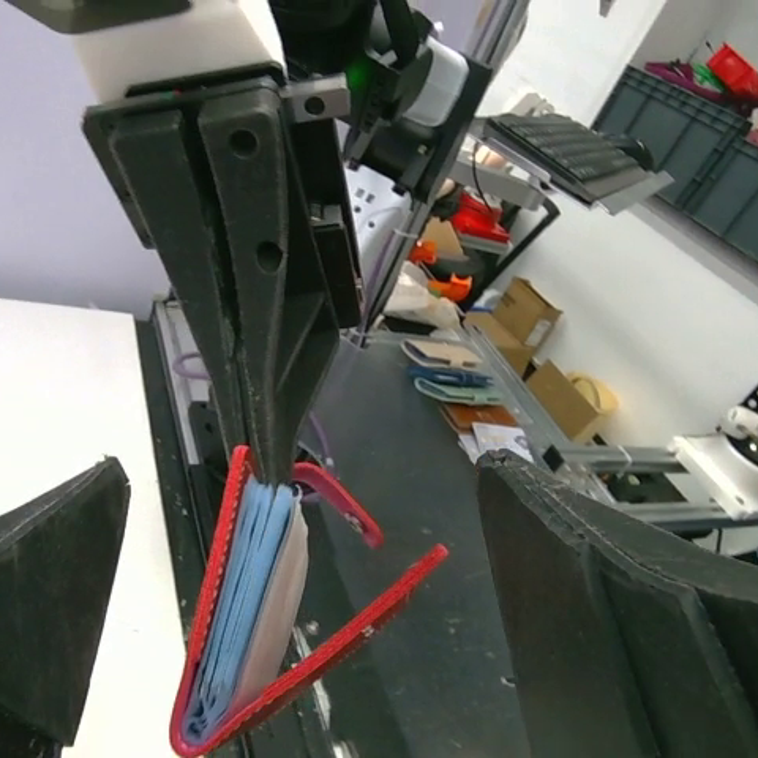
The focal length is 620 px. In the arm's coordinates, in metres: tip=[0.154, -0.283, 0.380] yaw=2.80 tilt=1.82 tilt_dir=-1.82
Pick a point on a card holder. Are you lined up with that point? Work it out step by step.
Card holder: pixel (202, 632)
Spot straight below the gripper: (271, 542)
Error right in the image ≈ -0.013 m
Error up in the image ≈ -0.020 m
Image right, in the arm's axes = (cos(yaw), sin(yaw)) = (cos(2.80), sin(2.80)) = (-0.942, 0.335)
Image up, in the arm's axes = (-sin(yaw), cos(yaw)) = (-0.335, -0.942)
Move = error right × image right + error up × image up = -0.013 × (-0.942, 0.335) + (-0.020) × (-0.335, -0.942) = (0.019, 0.014) m
New position = tip + move = (0.154, -0.283) + (0.019, 0.014) = (0.173, -0.269) m
Distance to move = √(0.019² + 0.014²) = 0.024 m
Lined up (within 0.02 m)? 0.024 ≥ 0.02, so no
